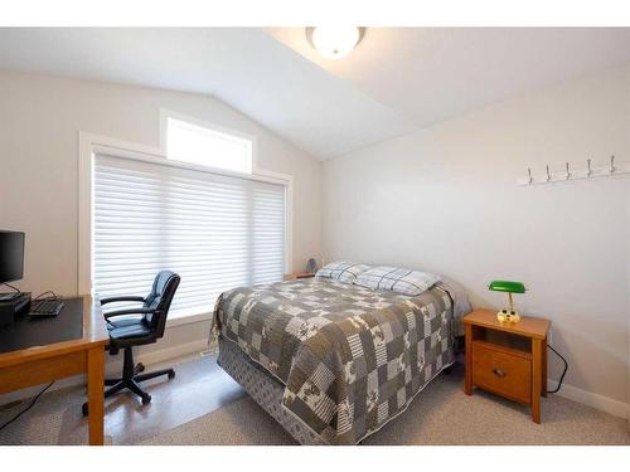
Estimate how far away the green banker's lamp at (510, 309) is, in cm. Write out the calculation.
Edge pixels: (507, 280), (507, 323)
Physical size ≈ 31.5 cm
Size in pixels = 323 - 280 = 43 px
Focal length ≈ 260 px
Depth = focal length · physical size / size in pixels = 260 · 31.5 / 43 = 190.5 cm
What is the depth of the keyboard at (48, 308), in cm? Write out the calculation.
Edge pixels: (29, 309), (62, 307)
Physical size ≈ 21.2 cm
Size in pixels = √((62 - 29)² + (309 - 307)²) = 33 px
Depth = focal length · physical size / size in pixels = 260 · 21.2 / 33 = 167.0 cm
